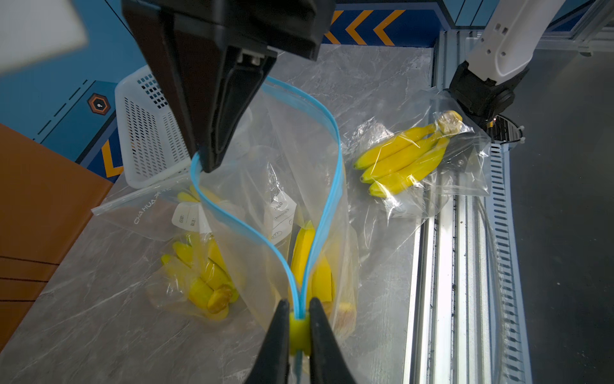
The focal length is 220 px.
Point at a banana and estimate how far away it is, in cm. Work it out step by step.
Location: (399, 180)
Edges: (375, 196), (445, 149)
Size in pixels = sqrt((445 - 375)**2 + (196 - 149)**2) = 84 px
Real size ~ 15.3 cm
Distance from the camera = focal length * real size / size in pixels = 220 * 15.3 / 84 = 40.1 cm
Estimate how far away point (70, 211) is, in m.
0.497
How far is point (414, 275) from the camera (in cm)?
36.1
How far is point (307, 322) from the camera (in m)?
0.084
